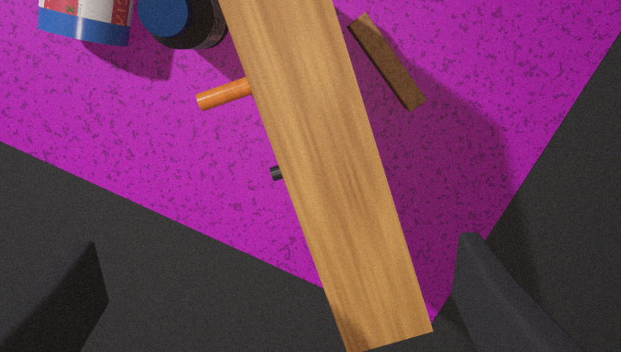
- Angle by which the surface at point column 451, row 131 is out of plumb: 90°
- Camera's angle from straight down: 15°
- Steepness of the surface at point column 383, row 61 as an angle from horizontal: 0°
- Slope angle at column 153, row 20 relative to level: 0°
